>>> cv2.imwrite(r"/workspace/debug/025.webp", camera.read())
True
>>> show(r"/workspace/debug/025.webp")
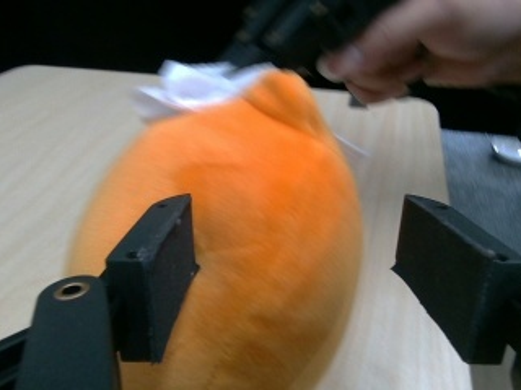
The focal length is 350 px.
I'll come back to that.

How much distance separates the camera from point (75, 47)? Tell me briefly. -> Close to 1203 millimeters.
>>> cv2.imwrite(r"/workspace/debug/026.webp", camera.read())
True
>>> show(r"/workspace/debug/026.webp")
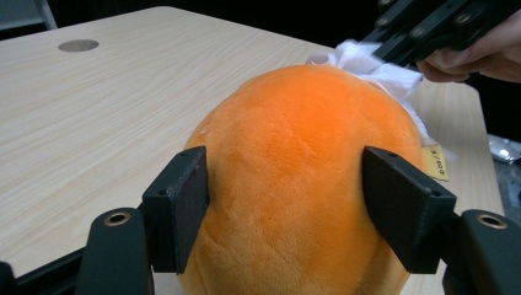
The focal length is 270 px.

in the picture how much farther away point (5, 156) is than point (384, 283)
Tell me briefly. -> About 118 millimeters further away.
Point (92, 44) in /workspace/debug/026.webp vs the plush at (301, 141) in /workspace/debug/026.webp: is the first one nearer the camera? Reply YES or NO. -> NO.
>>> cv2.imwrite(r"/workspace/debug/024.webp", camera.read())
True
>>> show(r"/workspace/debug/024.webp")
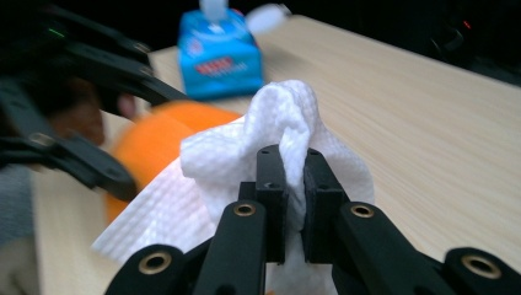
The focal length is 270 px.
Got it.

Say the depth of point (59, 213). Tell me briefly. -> It's roughly 249 millimeters from the lens.
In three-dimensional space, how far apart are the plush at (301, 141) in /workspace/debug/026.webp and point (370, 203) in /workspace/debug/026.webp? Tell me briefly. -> The distance is about 31 millimeters.
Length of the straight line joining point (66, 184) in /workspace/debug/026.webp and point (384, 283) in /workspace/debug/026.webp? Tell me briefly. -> That's roughly 207 millimeters.
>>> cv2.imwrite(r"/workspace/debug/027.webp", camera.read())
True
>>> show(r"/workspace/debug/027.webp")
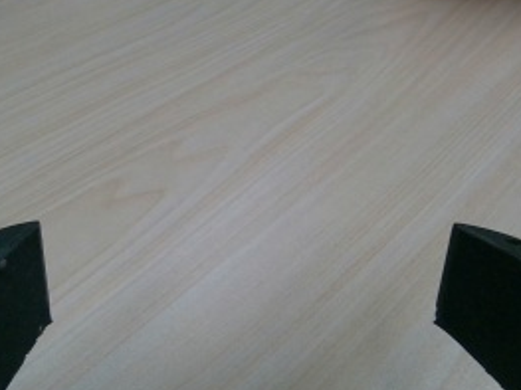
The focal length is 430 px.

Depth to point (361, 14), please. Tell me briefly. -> 318 millimeters, roughly.
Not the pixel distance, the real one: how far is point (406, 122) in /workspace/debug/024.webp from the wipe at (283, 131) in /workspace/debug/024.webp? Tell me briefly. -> Roughly 294 millimeters in a straight line.
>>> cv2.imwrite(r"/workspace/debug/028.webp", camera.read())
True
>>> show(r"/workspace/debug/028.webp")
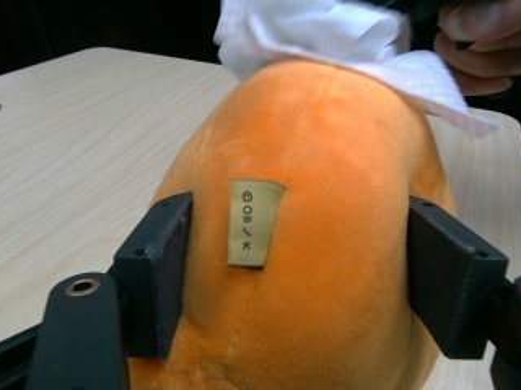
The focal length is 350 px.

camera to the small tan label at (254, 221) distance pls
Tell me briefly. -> 76 millimeters, roughly.
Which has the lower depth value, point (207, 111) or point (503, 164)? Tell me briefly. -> Should be point (503, 164).
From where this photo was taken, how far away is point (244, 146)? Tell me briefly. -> Approximately 85 millimeters.
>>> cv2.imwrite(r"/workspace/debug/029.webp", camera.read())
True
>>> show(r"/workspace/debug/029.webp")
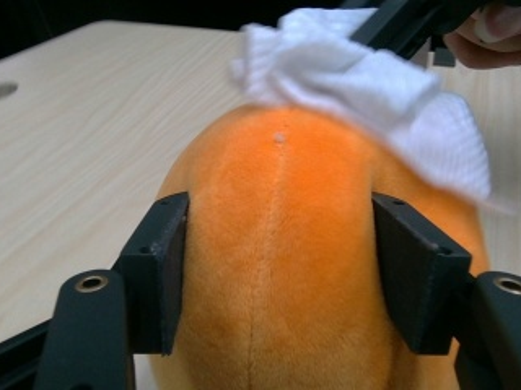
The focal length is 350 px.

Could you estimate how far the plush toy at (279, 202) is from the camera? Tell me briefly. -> About 82 millimeters.
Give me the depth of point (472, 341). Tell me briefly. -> About 68 millimeters.
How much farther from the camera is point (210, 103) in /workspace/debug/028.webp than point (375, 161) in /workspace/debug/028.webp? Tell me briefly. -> 303 millimeters farther.
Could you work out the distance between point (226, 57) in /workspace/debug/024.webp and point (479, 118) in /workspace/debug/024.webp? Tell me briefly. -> 334 millimeters or so.
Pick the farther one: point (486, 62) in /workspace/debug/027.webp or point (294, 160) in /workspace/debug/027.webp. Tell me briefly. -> point (486, 62) in /workspace/debug/027.webp
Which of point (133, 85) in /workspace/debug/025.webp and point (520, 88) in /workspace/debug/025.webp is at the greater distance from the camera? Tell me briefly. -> My answer is point (133, 85) in /workspace/debug/025.webp.
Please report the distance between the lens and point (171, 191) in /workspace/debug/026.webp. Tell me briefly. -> I'd estimate 67 millimeters.
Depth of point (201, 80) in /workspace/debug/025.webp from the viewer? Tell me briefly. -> The depth is 153 millimeters.
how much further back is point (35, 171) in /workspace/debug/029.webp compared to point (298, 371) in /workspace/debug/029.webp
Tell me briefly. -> Roughly 188 millimeters farther from the camera.
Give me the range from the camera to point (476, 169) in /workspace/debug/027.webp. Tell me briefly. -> It's roughly 208 millimeters from the lens.
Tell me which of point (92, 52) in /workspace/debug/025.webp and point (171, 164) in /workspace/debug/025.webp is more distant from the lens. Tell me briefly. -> It would be point (92, 52) in /workspace/debug/025.webp.
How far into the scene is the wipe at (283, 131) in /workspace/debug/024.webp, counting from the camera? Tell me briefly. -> Depth: 101 millimeters.
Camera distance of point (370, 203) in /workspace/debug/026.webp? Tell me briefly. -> The depth is 88 millimeters.
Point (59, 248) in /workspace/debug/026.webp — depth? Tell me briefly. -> 154 millimeters.
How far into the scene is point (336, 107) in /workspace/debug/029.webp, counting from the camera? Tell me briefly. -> 114 millimeters.
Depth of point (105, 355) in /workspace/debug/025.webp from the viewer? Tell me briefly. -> 49 millimeters.
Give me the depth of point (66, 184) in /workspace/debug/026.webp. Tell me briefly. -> Its depth is about 189 millimeters.
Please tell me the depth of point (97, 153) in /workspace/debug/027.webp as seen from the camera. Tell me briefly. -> I'd say 212 millimeters.
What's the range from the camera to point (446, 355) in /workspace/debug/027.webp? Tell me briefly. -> Maybe 146 millimeters.
